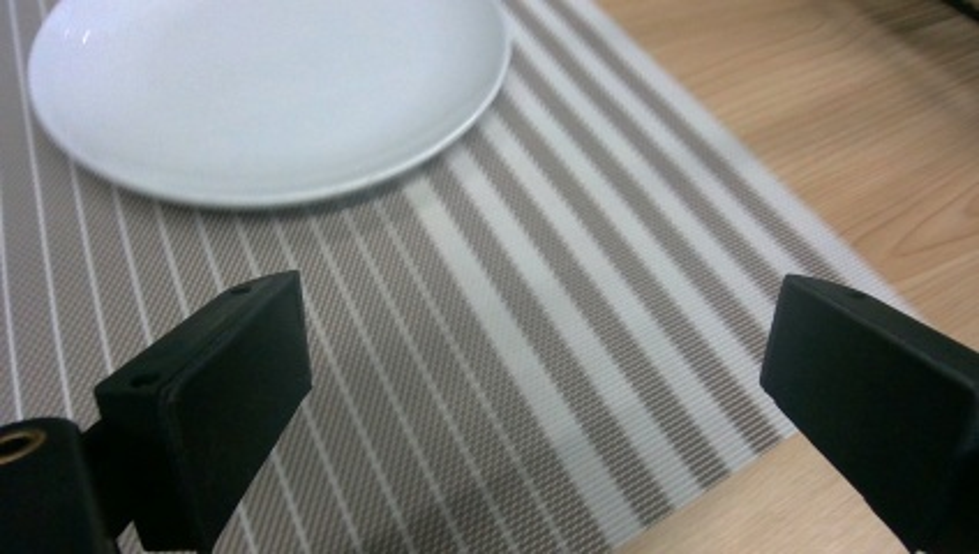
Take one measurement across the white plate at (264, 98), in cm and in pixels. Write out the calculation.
Actual size ≈ 17.7 cm
Opposite edges: (33, 105), (488, 105)
Size in the image = 488 - 33 = 455 px
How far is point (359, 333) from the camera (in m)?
0.171
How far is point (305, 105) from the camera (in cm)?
22.2
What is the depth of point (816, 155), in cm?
23.1
